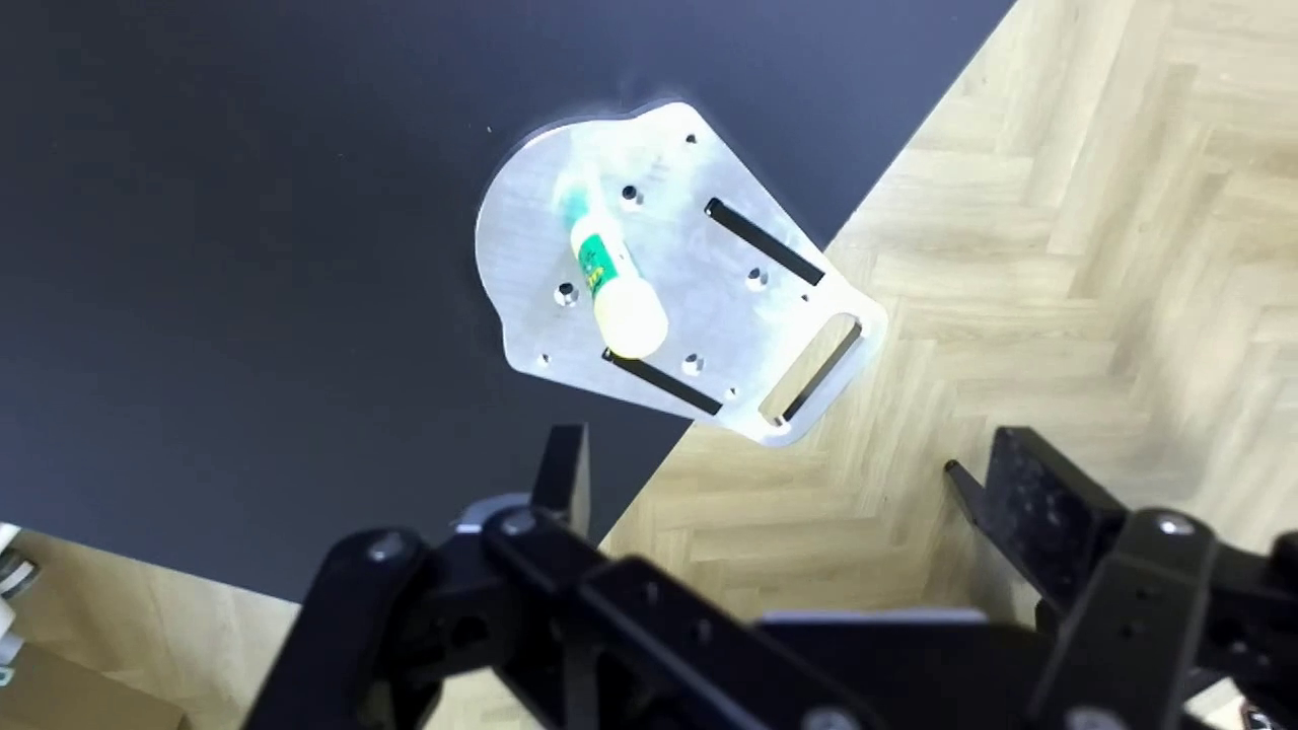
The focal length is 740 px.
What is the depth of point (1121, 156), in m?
1.40
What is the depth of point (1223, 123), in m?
1.41
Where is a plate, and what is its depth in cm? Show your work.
Position in the image: (696, 279)
Edges: (563, 384), (767, 191)
Size in the image = √((767 - 563)² + (384 - 191)²) = 281 px
Physical size ≈ 17.7 cm
Depth = focal length × physical size / size in the image = 740 × 17.7 / 281 = 46.6 cm
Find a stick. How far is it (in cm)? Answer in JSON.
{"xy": [611, 284], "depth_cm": 36.1}
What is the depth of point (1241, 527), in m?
2.06
